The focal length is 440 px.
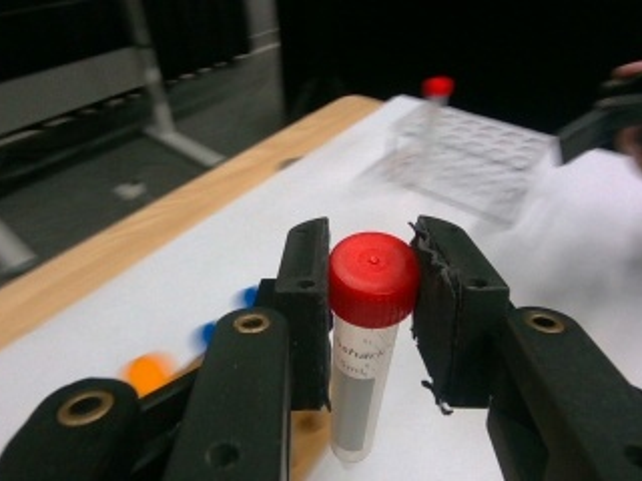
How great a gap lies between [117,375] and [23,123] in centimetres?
156.5

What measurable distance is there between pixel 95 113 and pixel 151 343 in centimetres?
209.3

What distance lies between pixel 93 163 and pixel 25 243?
19.31 inches

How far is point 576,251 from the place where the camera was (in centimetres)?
42.5

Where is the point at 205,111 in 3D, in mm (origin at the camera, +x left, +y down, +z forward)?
(561, -631, 2138)

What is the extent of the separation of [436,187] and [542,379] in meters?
0.456

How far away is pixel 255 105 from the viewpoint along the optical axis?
2.184 m

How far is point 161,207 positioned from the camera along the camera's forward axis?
52.7cm

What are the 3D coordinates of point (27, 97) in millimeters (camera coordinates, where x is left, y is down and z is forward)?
(998, -488, 1494)

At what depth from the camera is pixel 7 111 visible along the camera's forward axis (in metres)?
1.467

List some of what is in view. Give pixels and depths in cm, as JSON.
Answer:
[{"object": "red-capped tube", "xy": [364, 351], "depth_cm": 10.1}]

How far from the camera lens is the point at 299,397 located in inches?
3.19

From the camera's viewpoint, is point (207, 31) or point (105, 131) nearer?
point (105, 131)

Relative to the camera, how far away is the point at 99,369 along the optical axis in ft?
1.098

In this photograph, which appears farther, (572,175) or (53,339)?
(572,175)

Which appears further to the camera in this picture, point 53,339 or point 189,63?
point 189,63

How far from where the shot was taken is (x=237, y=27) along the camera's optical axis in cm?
250.3

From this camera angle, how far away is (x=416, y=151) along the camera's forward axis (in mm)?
487
